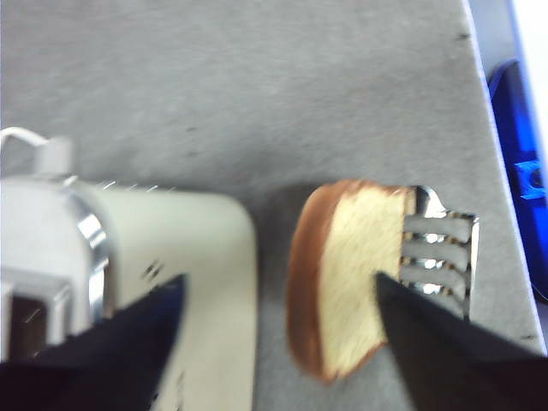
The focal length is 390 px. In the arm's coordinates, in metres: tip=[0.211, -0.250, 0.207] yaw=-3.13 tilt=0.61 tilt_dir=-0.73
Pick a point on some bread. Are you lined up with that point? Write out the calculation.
Bread: pixel (350, 283)
Where the gripper would land if lowered vertically: (280, 284)
Gap right in the picture ≈ -0.004 m
Gap up in the picture ≈ -0.014 m
Picture right, in the arm's axes = (cos(yaw), sin(yaw)) = (cos(-3.13), sin(-3.13)) = (-1.000, -0.012)
Picture up, in the arm's axes = (-sin(yaw), cos(yaw)) = (0.012, -1.000)
Move = gap right * picture right + gap up * picture up = -0.004 * (-1.000, -0.012) + (-0.014) * (0.012, -1.000) = (0.004, 0.014) m
New position = tip + move = (0.211, -0.250) + (0.004, 0.014) = (0.215, -0.236) m
Distance to move = sqrt(0.004^2 + 0.014^2) = 0.015 m
Lined up (within 0.02 m)? 0.015 < 0.02, so yes
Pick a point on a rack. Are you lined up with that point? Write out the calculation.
Rack: pixel (440, 248)
Where the gripper would land if lowered vertically: (280, 284)
Gap right in the picture ≈ 0.034 m
Gap up in the picture ≈ 0.001 m
Picture right, in the arm's axes = (cos(yaw), sin(yaw)) = (cos(-3.13), sin(-3.13)) = (-1.000, -0.012)
Picture up, in the arm's axes = (-sin(yaw), cos(yaw)) = (0.012, -1.000)
Move = gap right * picture right + gap up * picture up = 0.034 * (-1.000, -0.012) + 0.001 * (0.012, -1.000) = (-0.034, -0.001) m
New position = tip + move = (0.211, -0.250) + (-0.034, -0.001) = (0.177, -0.251) m
Distance to move = sqrt((-0.034)^2 + (-0.001)^2) = 0.034 m
Lined up (within 0.02 m)? 0.034 >= 0.02, so no
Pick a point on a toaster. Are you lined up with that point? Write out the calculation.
Toaster: pixel (189, 258)
Where the gripper would land if lowered vertically: (280, 284)
Gap right in the picture ≈ -0.103 m
Gap up in the picture ≈ -0.001 m
Picture right, in the arm's axes = (cos(yaw), sin(yaw)) = (cos(-3.13), sin(-3.13)) = (-1.000, -0.012)
Picture up, in the arm's axes = (-sin(yaw), cos(yaw)) = (0.012, -1.000)
Move = gap right * picture right + gap up * picture up = -0.103 * (-1.000, -0.012) + (-0.001) * (0.012, -1.000) = (0.103, 0.002) m
New position = tip + move = (0.211, -0.250) + (0.103, 0.002) = (0.314, -0.248) m
Distance to move = sqrt(0.103^2 + 0.002^2) = 0.103 m
Lined up (within 0.02 m)? 0.103 >= 0.02, so no
